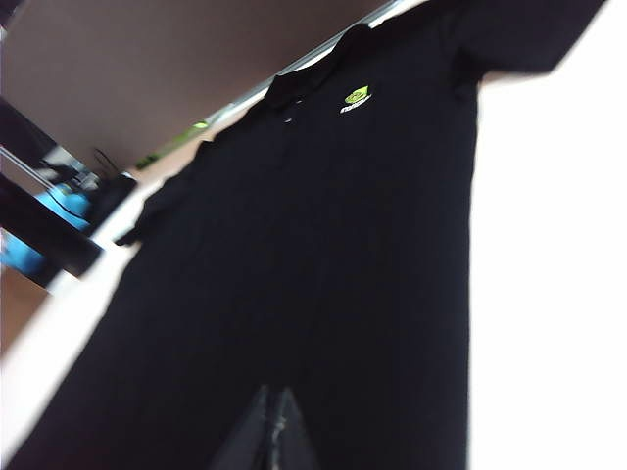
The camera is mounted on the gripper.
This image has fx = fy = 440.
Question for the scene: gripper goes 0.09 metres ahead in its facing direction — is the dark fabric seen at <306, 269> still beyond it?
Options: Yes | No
Yes
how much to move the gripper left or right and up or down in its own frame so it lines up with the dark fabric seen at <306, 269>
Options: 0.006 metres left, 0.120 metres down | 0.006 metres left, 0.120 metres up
0.006 metres left, 0.120 metres down
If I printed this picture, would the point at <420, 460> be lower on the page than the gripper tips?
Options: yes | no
yes
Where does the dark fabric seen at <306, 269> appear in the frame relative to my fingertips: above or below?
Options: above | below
above
